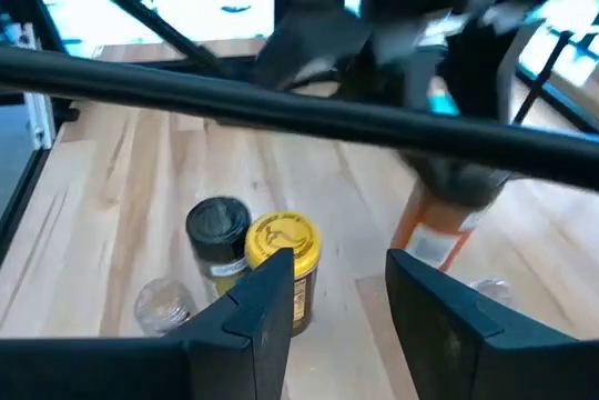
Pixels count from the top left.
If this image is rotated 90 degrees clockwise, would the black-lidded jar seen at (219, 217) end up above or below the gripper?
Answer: above
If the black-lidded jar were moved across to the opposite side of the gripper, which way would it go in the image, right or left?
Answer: right
